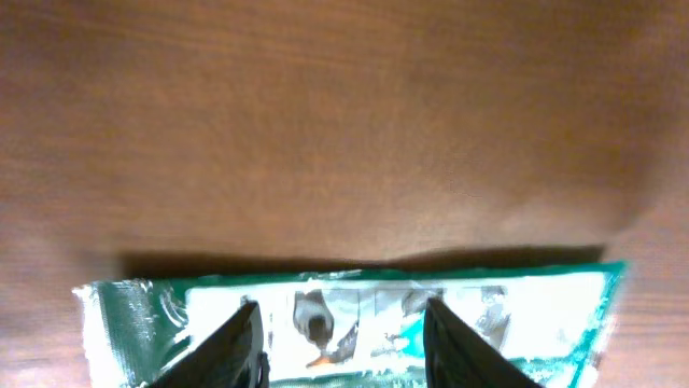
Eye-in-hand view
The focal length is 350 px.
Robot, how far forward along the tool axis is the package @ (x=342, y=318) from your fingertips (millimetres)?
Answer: 69 mm
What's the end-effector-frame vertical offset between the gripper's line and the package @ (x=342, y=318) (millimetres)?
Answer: 70 mm down
